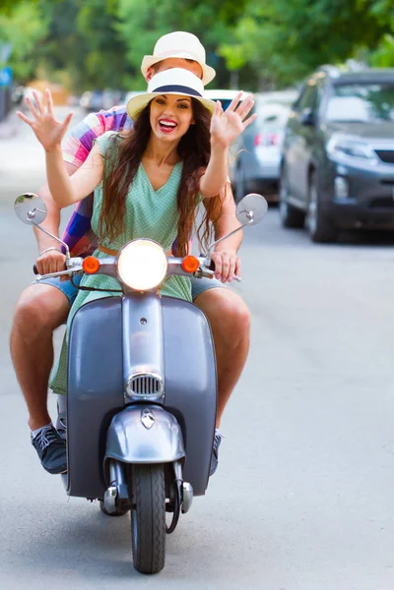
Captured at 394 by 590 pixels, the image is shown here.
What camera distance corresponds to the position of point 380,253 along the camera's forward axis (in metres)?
18.2

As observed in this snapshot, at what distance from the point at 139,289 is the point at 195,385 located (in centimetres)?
36

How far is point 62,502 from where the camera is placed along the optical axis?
697 centimetres

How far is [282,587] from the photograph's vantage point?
5.66 m

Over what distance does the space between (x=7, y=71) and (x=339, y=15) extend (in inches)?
1343

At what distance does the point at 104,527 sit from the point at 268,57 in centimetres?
4322

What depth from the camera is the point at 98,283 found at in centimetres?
618

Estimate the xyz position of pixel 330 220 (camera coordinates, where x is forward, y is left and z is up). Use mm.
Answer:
(19021, -1368, 762)

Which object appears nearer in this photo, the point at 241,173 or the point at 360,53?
the point at 241,173

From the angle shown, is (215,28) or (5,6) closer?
(5,6)

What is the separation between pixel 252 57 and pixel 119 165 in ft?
157

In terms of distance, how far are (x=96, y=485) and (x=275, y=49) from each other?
104 feet

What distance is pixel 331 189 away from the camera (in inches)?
740

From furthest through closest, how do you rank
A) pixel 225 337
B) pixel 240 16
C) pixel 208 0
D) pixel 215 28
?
pixel 215 28, pixel 240 16, pixel 208 0, pixel 225 337

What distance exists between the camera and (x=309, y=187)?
19.9 metres

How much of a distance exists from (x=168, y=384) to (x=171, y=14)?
203 feet

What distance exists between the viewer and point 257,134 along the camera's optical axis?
24.7 metres

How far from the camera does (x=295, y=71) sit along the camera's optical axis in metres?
40.4

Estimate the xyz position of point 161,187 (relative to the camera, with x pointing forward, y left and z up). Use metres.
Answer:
(6.29, 0.12, 0.37)

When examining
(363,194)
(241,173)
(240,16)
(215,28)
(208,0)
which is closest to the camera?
(363,194)

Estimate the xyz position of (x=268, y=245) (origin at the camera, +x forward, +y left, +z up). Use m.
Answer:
(19.15, -0.74, 0.51)

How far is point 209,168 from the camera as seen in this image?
20.1ft

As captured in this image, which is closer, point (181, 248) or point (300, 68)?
point (181, 248)
